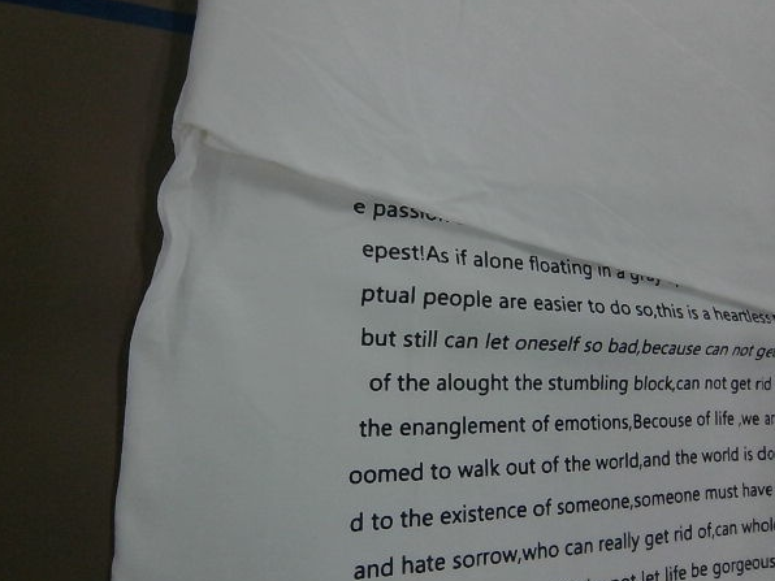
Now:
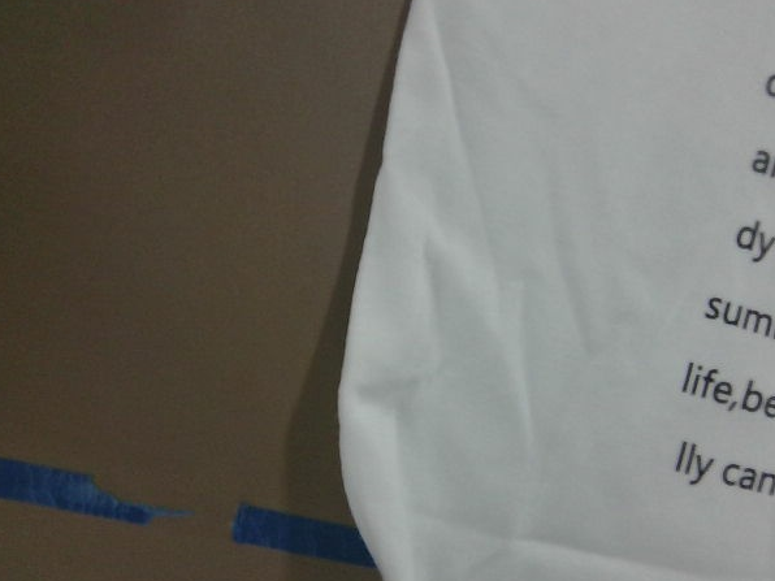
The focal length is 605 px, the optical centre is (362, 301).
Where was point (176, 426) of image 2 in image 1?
out of view
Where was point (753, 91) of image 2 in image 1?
[343, 535]
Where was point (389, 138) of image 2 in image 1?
out of view
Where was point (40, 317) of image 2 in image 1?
out of view
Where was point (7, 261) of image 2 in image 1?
out of view
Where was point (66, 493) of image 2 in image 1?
out of view
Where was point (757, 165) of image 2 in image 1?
[357, 577]
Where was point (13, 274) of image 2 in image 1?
out of view
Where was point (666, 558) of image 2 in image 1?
out of view
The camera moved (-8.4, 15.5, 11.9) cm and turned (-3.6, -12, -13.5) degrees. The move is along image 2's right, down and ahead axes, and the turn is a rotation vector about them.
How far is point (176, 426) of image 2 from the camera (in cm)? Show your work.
In image 1: out of view, so can't triangulate
Depth by eye ~ 15.4 cm
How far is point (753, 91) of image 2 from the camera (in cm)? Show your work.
In image 1: (343, 535)
Lens distortion: small
Without the rotation = (343, 535) rotated by (3.6, 12, 13.5) degrees = (419, 498)
Parallax in y = 498 - 91 = 407 px
Pixels from centre = 498 - 301 = 197 px
Depth = (focal length * move down - pixels from centre * move ahead) / parallax = (605 * 15.5 - 197 * 11.9) / 407 = (9377.5 - 2344.3) / 407 = 7033.2 / 407 = 17.3 cm
